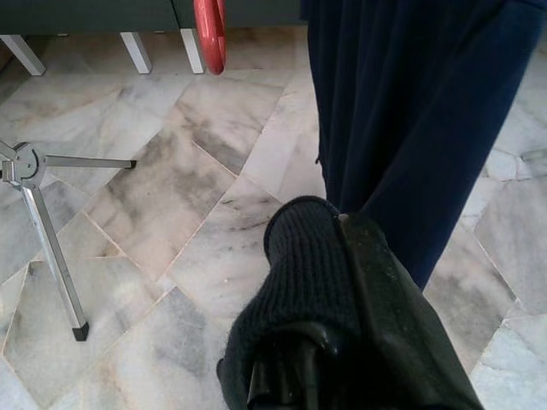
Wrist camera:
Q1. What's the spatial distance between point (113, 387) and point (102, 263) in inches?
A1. 10.8 in

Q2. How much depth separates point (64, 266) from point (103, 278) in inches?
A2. 4.5 in

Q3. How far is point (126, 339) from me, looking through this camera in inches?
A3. 28.4 in

